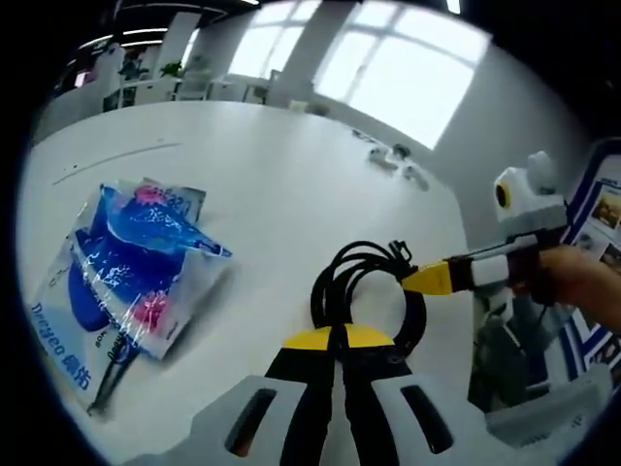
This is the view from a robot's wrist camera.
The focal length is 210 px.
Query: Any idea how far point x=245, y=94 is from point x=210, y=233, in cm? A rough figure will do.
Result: 310
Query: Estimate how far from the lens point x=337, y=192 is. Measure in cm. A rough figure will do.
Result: 35
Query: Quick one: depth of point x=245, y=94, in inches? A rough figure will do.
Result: 87
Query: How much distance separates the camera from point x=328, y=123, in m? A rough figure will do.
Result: 1.11
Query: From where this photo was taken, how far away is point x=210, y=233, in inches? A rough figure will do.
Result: 7
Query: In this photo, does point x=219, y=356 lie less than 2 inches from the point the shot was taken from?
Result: nope
